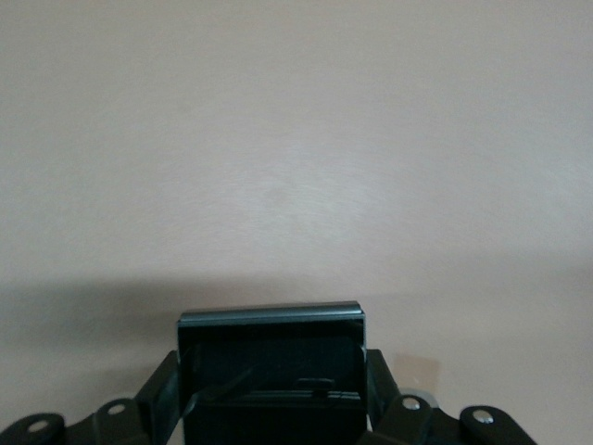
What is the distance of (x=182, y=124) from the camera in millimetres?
192

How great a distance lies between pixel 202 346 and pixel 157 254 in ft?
0.225

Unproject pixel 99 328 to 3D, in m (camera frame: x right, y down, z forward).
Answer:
(-0.101, 0.052, 0.180)

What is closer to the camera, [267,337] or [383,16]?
[267,337]

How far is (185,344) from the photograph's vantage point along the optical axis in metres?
0.137

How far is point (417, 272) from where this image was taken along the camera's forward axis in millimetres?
211

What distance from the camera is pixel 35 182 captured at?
17.8cm

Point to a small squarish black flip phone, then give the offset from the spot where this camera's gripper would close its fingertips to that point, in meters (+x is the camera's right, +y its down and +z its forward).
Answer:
(271, 366), offset (-0.001, -0.008, -0.025)

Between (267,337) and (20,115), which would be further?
(20,115)

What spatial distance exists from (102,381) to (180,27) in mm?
190

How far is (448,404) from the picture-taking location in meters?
0.210

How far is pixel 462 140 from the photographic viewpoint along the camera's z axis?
221 millimetres

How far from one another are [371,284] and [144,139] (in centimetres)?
14.7

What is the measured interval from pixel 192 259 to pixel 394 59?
0.546 feet

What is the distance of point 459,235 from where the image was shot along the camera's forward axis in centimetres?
21.7

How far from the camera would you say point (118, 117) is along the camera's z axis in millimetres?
187

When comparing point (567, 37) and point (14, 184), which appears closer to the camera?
point (14, 184)

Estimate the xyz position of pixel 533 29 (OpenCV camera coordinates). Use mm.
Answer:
(154, -130, 235)
